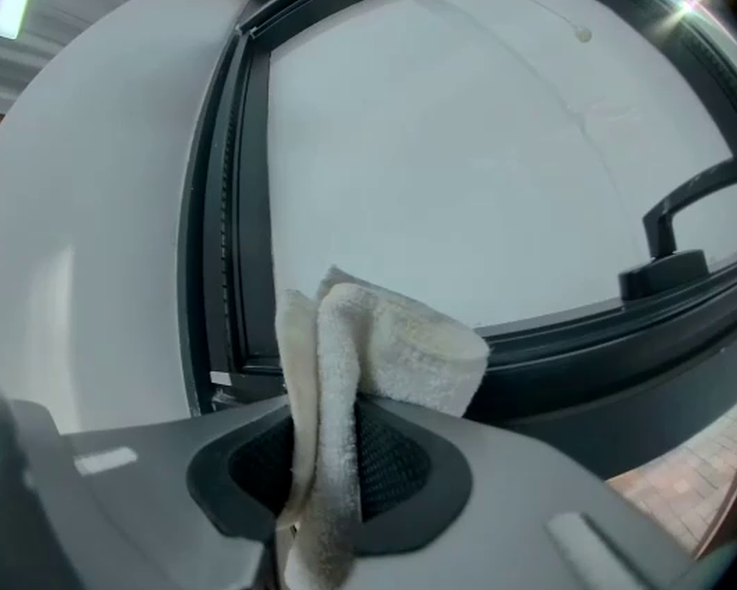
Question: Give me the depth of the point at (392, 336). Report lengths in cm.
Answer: 9.7 cm

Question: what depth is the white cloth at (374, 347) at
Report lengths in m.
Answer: 0.097 m

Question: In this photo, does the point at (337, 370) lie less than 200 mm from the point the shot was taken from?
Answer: yep

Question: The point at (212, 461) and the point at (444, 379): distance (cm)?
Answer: 9.7 cm

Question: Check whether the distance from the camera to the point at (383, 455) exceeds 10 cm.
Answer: nope

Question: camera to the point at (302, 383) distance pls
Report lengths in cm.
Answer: 8.6 cm

